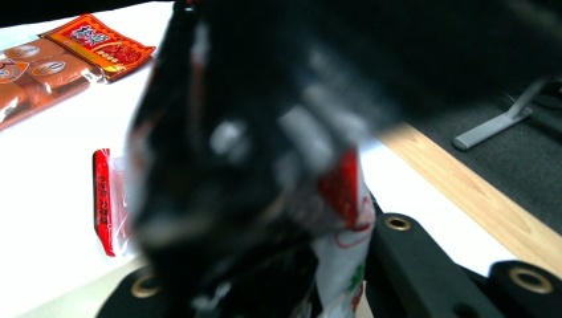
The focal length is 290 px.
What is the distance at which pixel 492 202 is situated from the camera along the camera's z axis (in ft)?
0.956

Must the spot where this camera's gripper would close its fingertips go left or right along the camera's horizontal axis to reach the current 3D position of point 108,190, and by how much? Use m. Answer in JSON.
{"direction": "left", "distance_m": 0.164}

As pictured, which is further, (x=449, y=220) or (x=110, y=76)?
(x=110, y=76)

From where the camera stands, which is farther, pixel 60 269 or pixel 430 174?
pixel 430 174

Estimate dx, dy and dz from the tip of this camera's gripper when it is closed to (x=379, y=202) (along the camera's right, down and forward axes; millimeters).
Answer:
(86, 35, 164)

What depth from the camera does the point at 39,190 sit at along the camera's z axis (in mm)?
272

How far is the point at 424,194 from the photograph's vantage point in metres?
0.283

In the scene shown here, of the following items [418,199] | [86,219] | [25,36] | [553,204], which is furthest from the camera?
[553,204]

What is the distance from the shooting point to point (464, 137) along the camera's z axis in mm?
1299

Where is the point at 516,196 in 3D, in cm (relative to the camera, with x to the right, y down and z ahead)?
(92.7, 14.9, 112.5)

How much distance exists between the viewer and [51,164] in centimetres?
29.2

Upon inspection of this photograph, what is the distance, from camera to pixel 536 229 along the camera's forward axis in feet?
0.895

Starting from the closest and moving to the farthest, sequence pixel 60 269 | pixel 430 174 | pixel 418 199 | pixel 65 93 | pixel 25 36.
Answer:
pixel 60 269 → pixel 418 199 → pixel 430 174 → pixel 65 93 → pixel 25 36

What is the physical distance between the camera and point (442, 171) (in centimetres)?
31.5

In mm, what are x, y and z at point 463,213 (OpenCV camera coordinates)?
(172, 52, 269)

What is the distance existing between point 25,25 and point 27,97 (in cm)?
24.6

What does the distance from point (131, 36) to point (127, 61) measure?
0.095 m

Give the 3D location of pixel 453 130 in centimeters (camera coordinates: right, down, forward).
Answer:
(82.7, -13.5, 136.7)

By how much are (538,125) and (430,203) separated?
159.3 cm

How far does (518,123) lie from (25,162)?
181.7 centimetres

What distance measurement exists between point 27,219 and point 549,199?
1538 millimetres

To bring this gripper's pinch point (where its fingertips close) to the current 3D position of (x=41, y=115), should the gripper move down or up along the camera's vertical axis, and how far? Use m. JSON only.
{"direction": "up", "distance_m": 0.058}

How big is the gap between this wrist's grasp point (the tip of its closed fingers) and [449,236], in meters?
0.210

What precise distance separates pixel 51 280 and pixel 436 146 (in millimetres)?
400

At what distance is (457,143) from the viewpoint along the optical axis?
129.0cm

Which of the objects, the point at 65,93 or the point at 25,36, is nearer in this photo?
the point at 65,93

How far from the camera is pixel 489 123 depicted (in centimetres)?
135.3
